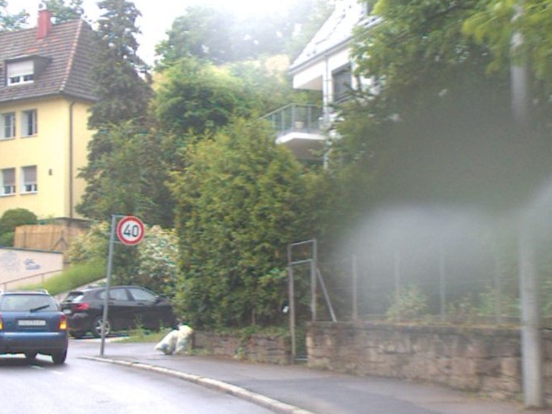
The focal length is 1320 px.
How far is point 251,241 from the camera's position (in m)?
25.7

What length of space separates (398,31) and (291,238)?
612 centimetres

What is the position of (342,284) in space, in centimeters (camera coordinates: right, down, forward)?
(127, 140, 2502)

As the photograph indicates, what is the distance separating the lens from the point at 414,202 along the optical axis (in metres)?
25.4

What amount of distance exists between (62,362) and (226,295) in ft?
11.8

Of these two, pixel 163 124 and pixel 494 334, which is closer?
pixel 494 334

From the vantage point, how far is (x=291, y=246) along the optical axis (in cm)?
2463

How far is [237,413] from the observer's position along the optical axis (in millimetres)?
15447

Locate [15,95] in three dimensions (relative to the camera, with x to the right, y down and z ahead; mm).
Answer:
(-13567, -5524, 69813)

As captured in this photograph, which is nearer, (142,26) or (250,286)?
(250,286)

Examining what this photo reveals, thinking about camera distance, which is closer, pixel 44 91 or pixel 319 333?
pixel 319 333

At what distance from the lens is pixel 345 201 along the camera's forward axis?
2505 cm

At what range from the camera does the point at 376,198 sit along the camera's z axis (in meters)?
25.3

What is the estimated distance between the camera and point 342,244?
25128 mm

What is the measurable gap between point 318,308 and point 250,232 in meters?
3.03

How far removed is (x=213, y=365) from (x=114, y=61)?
134 ft

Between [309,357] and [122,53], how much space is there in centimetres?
4130

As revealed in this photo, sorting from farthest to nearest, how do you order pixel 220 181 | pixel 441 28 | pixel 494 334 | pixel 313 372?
pixel 220 181 > pixel 441 28 > pixel 313 372 > pixel 494 334

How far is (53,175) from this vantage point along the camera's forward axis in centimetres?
6788

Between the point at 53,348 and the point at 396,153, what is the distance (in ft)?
31.8

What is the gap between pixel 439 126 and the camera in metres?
24.8

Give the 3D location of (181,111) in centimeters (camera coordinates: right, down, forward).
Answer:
(-480, -460, 6777)

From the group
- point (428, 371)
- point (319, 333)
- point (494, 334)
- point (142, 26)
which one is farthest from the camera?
point (142, 26)
